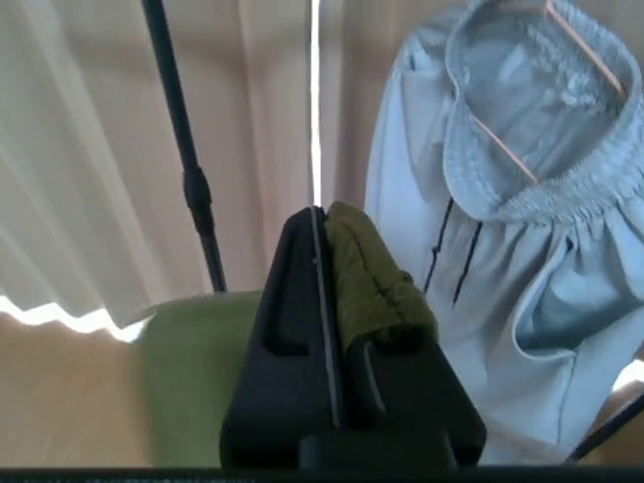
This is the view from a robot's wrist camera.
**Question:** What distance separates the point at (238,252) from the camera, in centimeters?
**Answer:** 101.6 centimeters

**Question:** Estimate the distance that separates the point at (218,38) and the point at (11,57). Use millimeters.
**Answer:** 345 millimeters

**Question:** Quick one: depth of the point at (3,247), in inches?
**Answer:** 40.6 inches

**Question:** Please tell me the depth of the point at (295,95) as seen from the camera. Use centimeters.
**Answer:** 70.8 centimeters

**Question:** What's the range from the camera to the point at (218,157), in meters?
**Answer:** 0.817 meters

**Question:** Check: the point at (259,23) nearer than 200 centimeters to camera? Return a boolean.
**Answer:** True

